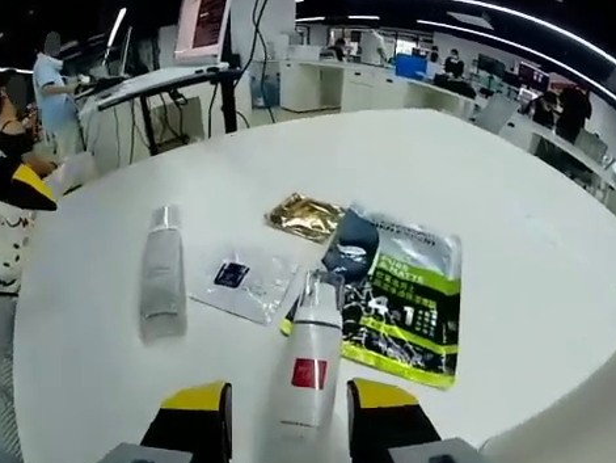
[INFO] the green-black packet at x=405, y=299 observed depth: 19 centimetres
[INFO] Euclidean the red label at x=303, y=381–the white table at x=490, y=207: 34 centimetres
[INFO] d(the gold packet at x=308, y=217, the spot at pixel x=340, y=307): 12 centimetres
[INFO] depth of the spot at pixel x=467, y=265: 23 centimetres
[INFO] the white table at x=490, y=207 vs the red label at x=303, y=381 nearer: the red label
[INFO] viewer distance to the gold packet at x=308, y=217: 27 centimetres
